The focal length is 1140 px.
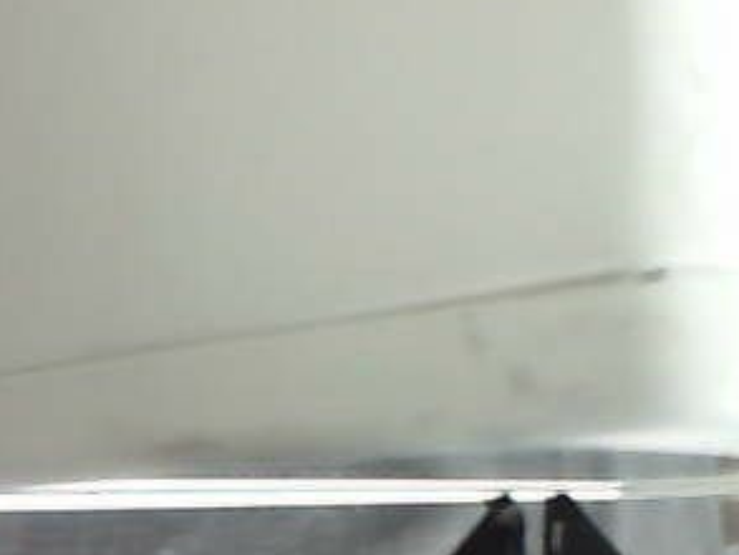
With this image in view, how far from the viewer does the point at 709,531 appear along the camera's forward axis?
0.553m

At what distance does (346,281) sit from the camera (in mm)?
110

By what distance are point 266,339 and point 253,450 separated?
1.1 cm

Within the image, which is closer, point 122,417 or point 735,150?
point 735,150

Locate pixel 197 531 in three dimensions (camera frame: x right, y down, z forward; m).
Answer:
(-0.044, 0.066, 0.309)

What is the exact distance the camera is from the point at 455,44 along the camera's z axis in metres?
0.106

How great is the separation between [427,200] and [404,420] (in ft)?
0.066

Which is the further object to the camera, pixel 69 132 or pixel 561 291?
pixel 69 132

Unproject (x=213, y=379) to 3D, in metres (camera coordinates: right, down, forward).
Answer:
(-0.016, 0.010, 0.120)

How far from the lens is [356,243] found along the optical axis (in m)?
0.110

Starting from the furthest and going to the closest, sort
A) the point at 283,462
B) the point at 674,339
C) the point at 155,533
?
the point at 155,533 → the point at 283,462 → the point at 674,339

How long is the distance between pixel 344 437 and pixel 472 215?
2.5 cm

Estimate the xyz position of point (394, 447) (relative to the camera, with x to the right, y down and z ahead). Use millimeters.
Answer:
(2, 16, 107)

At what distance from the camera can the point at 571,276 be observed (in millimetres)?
95

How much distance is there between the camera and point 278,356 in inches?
4.51

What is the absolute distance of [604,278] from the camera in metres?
0.093

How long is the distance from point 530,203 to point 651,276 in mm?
13

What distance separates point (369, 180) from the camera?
110mm

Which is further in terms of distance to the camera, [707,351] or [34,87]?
[34,87]

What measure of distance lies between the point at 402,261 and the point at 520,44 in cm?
2.3

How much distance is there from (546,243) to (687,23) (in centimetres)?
2.2

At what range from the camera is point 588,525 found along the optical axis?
10.8 cm

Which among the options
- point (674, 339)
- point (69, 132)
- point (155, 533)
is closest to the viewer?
point (674, 339)
